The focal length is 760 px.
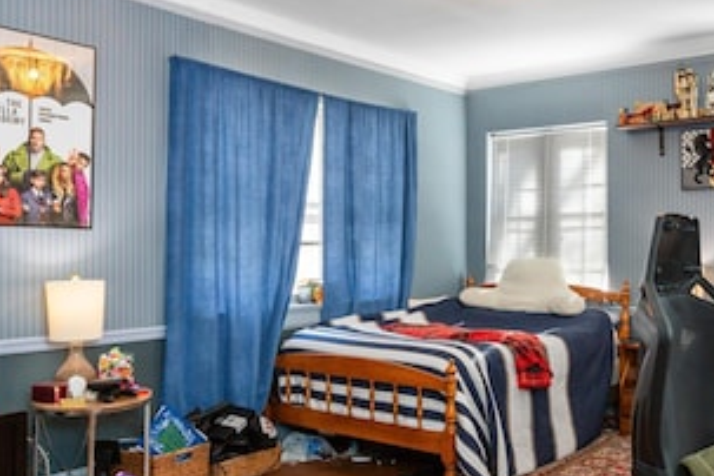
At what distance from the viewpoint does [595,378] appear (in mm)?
4430

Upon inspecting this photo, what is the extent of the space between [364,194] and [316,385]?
144 centimetres

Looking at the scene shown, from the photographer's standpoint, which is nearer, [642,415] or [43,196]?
[642,415]

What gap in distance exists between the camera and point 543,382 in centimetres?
390

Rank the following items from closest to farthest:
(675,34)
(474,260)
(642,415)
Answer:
(642,415) < (675,34) < (474,260)

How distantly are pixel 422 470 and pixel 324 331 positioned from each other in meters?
1.03

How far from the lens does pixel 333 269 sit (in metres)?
4.95

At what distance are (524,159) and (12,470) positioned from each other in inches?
153

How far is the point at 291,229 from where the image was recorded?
4.66 meters

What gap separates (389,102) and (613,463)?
2.88 metres

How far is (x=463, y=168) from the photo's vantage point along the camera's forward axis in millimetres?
6041

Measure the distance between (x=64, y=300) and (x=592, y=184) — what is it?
11.3 feet

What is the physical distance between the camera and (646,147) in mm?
4976

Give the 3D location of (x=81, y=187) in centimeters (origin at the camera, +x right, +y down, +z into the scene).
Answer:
(-124, -22, 390)

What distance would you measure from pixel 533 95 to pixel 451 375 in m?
2.87

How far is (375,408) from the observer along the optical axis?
3.85 m

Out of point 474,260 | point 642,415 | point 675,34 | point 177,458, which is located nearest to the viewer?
point 642,415

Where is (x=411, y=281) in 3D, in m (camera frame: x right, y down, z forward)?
(0.41, 0.32, 5.46)

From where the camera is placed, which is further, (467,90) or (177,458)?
(467,90)

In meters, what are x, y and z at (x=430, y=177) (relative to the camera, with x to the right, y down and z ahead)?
(0.57, -0.45, 5.75)

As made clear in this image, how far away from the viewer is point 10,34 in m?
3.71

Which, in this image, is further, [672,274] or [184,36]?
[184,36]

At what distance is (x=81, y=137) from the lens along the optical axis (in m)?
3.91
